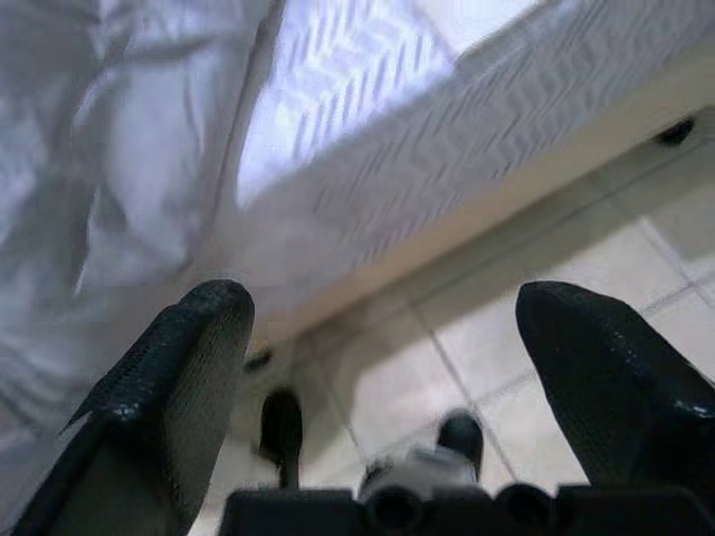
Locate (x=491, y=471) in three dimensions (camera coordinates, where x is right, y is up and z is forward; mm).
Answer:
(181, -283, 619)

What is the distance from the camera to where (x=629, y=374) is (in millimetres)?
68

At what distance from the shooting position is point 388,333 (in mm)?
703

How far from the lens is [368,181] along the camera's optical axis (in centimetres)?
41.1

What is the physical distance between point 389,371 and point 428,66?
0.461 m

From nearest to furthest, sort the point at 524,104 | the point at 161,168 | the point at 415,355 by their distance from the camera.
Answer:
the point at 161,168 → the point at 524,104 → the point at 415,355

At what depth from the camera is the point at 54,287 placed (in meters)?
0.314

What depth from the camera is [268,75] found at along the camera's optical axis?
36.9cm

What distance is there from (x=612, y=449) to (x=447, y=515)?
0.037 metres

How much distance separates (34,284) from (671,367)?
362 mm

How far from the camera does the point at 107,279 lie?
1.075 feet

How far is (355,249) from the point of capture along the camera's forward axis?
0.488 m

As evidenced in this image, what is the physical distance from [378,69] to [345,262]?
0.213 m

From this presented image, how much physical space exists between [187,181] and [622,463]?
34.9cm

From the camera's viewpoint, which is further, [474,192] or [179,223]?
[474,192]

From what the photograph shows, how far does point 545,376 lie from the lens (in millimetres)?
95

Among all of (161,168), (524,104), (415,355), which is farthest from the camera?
(415,355)

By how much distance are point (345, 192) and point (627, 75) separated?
0.315 m

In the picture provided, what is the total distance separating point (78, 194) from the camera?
311 mm

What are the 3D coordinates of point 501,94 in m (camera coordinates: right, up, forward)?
(0.125, 0.149, 0.396)

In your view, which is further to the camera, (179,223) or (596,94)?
(596,94)

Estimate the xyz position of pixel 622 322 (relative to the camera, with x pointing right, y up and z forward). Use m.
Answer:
(0.045, -0.010, 0.077)

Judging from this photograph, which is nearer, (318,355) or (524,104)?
(524,104)
